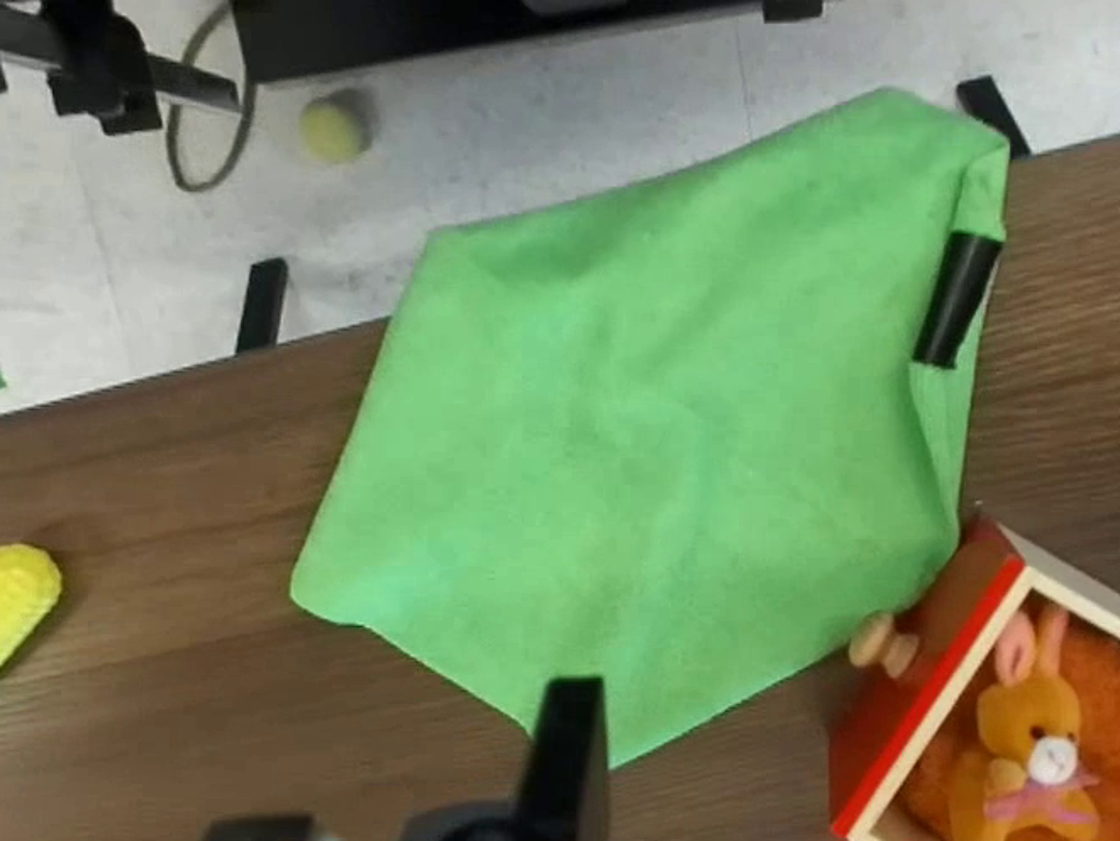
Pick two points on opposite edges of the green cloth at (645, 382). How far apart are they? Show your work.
Physical size: about 22.3 cm
Edge pixels: (405, 289), (958, 505)
Size in pixels = sqrt((958 - 405)^2 + (505 - 289)^2) = 594 px
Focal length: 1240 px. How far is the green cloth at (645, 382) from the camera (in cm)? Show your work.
Depth = focal length * physical size / size in pixels = 1240 * 22.3 / 594 = 46.6 cm
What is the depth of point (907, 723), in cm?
43.7
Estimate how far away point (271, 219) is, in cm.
113.6
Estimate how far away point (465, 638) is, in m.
0.503
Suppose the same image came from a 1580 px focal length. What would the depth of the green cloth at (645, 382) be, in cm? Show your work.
Depth = focal length * physical size / size in pixels = 1580 * 22.3 / 594 = 59.3 cm
